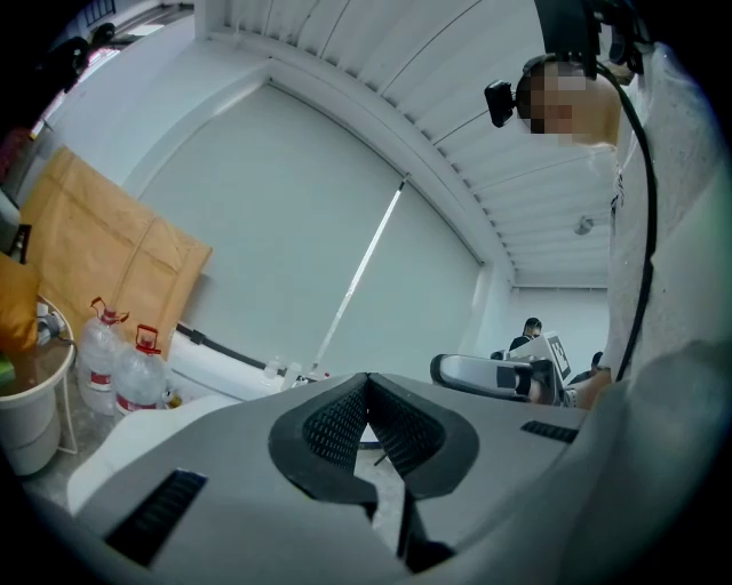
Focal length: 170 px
**Estimate how far the surface at column 260, row 213 lies from the surface at column 359, row 143 in the physical scene.
A) 2.00m
B) 1.25m**
B

**Compare the surface at column 348, row 181 with the surface at column 262, row 295: which one is closer to the camera?
A) the surface at column 262, row 295
B) the surface at column 348, row 181**
A

**Range to the surface at column 319, row 205?
A) 1.30m
B) 2.36m**
A

**Is the surface at column 423, row 199 set back farther from the camera than the surface at column 292, row 175?
A) No
B) Yes**
B

